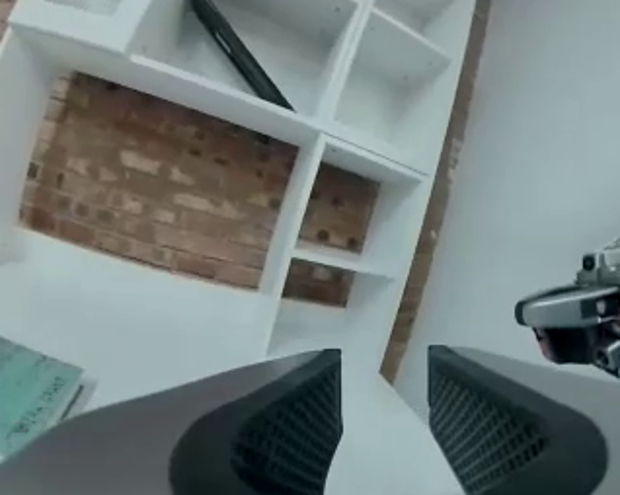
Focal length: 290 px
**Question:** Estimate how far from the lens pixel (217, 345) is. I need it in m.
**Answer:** It's 0.655 metres away.

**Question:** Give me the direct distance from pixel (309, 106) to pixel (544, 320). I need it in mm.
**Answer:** roughly 754 millimetres

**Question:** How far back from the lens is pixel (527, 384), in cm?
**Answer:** It's roughly 6.6 centimetres from the lens.

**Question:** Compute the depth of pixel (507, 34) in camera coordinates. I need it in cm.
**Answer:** 80.6 centimetres or so.

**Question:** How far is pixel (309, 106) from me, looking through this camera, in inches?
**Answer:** Its depth is about 30.1 inches.

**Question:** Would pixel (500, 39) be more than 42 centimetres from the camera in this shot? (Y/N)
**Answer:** Y

